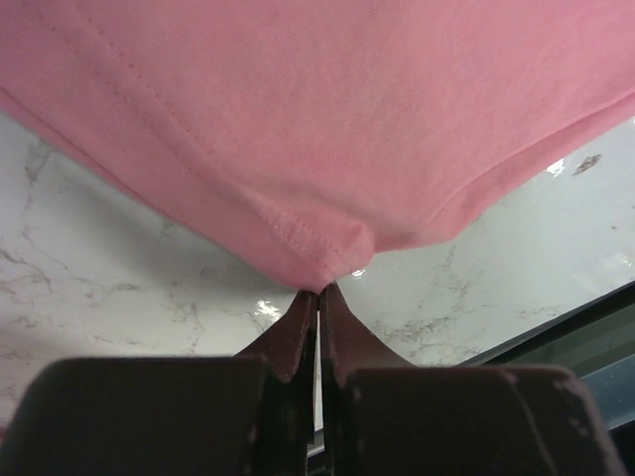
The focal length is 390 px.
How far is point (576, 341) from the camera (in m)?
0.287
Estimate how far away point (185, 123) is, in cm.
9.2
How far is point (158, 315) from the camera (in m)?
0.141
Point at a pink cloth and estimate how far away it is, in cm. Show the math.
Location: (322, 134)
Opposite edges: (56, 145), (579, 145)
Span in pixels = 579 - 56 = 523 px
Physical span ≈ 15.5 cm
Depth = focal length × physical span / span in pixels = 390 × 15.5 / 523 = 11.6 cm
